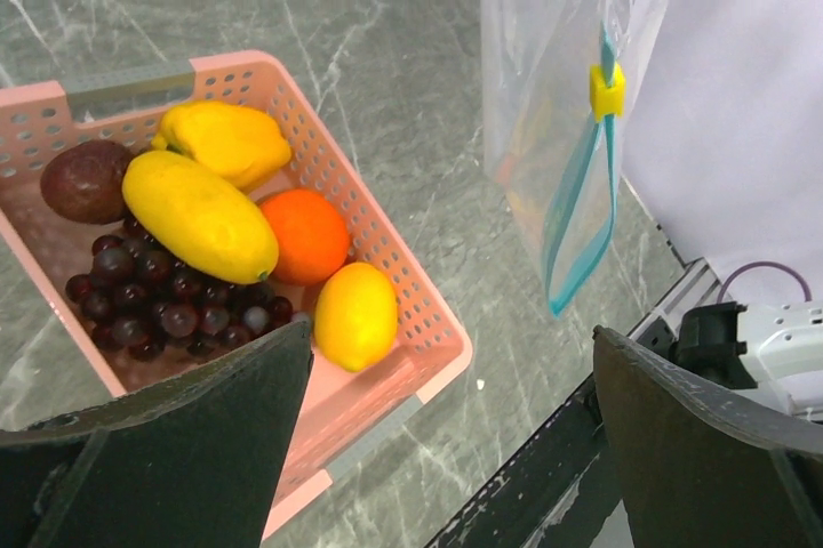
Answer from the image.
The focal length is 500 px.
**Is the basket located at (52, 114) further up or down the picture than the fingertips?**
up

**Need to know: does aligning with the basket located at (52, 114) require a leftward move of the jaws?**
yes

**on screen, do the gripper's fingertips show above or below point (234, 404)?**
above

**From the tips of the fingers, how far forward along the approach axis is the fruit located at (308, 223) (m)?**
0.181 meters

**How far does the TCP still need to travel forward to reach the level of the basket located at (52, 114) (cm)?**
18.5 centimeters

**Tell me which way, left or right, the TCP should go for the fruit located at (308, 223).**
left

